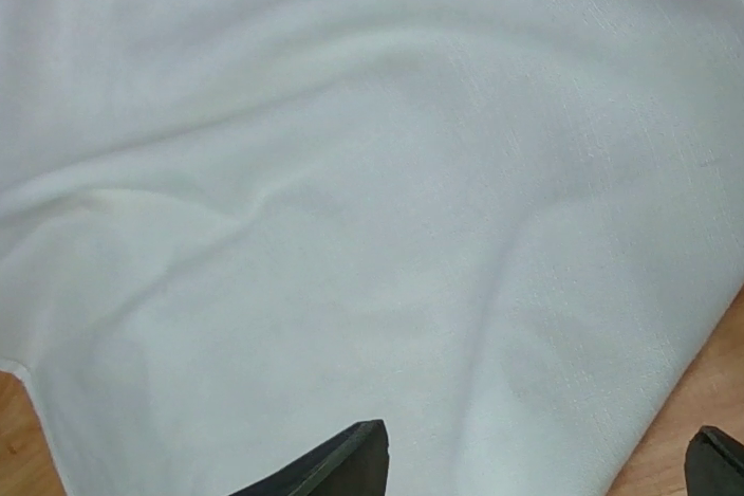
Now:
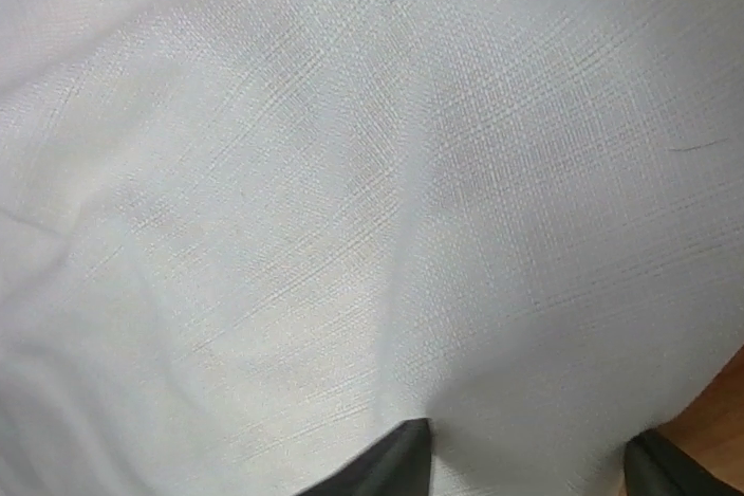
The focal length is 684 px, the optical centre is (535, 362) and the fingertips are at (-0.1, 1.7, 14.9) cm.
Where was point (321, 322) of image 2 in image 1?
[438, 283]
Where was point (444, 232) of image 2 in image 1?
[550, 220]
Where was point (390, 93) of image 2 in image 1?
[517, 132]
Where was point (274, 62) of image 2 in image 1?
[443, 110]
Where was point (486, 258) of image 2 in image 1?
[580, 235]
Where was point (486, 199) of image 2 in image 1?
[583, 197]
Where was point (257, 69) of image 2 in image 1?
[430, 113]
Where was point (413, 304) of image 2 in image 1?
[514, 270]
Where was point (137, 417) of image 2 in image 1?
[265, 362]
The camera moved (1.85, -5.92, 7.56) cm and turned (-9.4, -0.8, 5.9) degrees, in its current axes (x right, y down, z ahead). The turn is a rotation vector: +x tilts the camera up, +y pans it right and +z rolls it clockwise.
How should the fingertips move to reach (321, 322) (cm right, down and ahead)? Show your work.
In image 1: (438, 283)
Lens distortion: small
Corrected for the turn = (438, 283) rotated by (9.4, 0.8, -5.9) degrees = (431, 177)
Disparity in y = 177 - 322 = -145 px
Pixels from centre = 177 - 362 = -185 px
Depth = (focal length * move down - pixels from centre * move ahead) / disparity = (684 * (-5.92) - (-185) * 7.56) / (-145) = (-4049.28 - (-1398.6)) / (-145) = -2650.68 / (-145) = 18.3 cm
Right of the camera = (x - centre x) * depth / focal length = (321 - 535) * 18.3 / 684 = -5.7 cm
Down from the camera = (y - centre y) * depth / focal length = (322 - 362) * 18.3 / 684 = -1.1 cm
From the fingertips = (right, down, depth) - fingertips = (-5.7, -1.1, 18.3) - (-0.1, 1.7, 14.9) = (-5.6, -2.8, 3.4) cm
Between the fingers? no
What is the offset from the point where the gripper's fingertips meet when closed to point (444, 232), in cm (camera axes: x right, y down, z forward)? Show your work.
In image 1: (550, 220)
Lens distortion: small
Corrected for the turn = (550, 220) rotated by (9.4, 0.8, -5.9) degrees = (539, 96)
Disparity in y = 96 - 232 = -136 px
Pixels from centre = 96 - 362 = -266 px
Depth = (focal length * move down - pixels from centre * move ahead) / disparity = (684 * (-5.92) - (-266) * 7.56) / (-136) = (-4049.28 - (-2010.96)) / (-136) = -2038.32 / (-136) = 15.0 cm
Right of the camera = (x - centre x) * depth / focal length = (444 - 535) * 15.0 / 684 = -2.0 cm
Down from the camera = (y - centre y) * depth / focal length = (232 - 362) * 15.0 / 684 = -2.9 cm
From the fingertips = (right, down, depth) - fingertips = (-2.0, -2.9, 15.0) - (-0.1, 1.7, 14.9) = (-1.9, -4.6, 0.1) cm
Between the fingers? no
